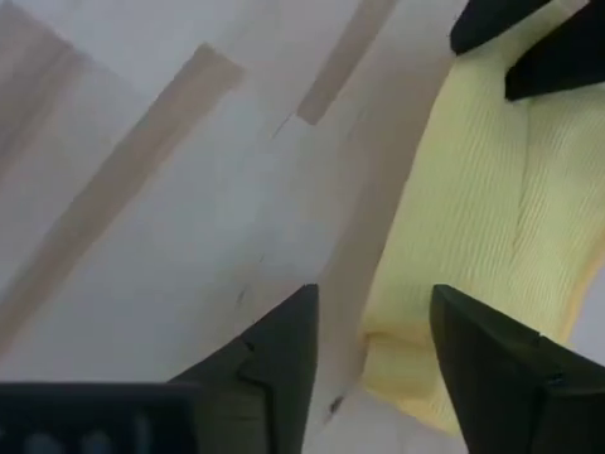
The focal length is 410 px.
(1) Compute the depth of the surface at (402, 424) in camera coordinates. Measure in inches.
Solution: 5.8 inches.
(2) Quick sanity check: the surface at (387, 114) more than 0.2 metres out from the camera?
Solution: Nope.
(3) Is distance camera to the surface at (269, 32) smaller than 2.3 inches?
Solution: Nope.
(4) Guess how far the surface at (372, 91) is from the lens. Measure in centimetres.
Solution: 15.5 centimetres.
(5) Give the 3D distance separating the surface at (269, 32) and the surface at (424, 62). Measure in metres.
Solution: 0.065 metres.
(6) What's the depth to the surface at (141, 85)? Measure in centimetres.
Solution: 12.9 centimetres.
